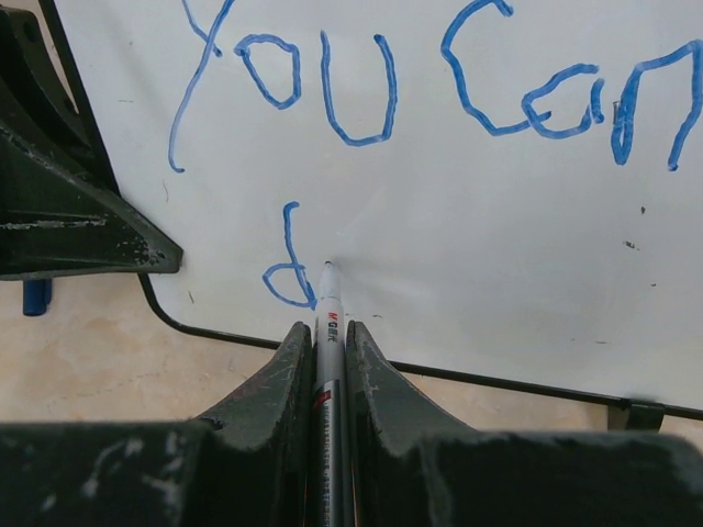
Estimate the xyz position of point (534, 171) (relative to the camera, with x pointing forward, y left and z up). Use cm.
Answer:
(15.4, -5.9, 3.0)

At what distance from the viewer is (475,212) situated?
0.548 feet

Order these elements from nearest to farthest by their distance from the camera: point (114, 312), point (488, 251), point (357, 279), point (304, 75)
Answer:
point (304, 75) → point (488, 251) → point (357, 279) → point (114, 312)

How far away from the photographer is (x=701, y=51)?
0.124 metres

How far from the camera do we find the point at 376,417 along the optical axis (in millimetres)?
75

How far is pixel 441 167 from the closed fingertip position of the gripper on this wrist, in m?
0.066

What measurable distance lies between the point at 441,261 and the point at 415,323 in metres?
0.034

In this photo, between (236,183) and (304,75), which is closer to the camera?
(304,75)

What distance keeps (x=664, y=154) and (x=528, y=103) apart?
0.140 feet

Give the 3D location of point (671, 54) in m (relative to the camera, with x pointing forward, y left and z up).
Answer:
(0.126, -0.085, 0.056)

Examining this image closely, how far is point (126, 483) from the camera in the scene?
1.21 inches

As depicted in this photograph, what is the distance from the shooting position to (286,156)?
17.3 centimetres

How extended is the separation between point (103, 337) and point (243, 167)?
0.162m

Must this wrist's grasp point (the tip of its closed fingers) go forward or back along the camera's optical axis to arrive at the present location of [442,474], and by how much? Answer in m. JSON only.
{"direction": "back", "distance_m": 0.117}

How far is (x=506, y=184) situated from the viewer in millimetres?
159

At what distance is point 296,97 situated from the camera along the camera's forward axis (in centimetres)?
15.9

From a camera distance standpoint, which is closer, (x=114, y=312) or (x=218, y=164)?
(x=218, y=164)

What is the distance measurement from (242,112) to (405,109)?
58 mm

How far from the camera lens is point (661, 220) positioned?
0.153 metres

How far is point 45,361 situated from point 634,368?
306 mm

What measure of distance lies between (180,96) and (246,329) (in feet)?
0.373

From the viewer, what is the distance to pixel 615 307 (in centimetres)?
17.6

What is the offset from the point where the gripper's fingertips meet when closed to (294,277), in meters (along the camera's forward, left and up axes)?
(0.058, 0.019, 0.016)

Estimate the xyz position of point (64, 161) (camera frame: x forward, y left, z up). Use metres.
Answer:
(0.186, 0.114, 0.040)

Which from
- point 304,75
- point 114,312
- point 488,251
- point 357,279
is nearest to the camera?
point 304,75

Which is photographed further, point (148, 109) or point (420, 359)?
point (420, 359)

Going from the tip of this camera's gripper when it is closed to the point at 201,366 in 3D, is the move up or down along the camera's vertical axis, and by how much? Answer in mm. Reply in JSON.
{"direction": "down", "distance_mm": 36}
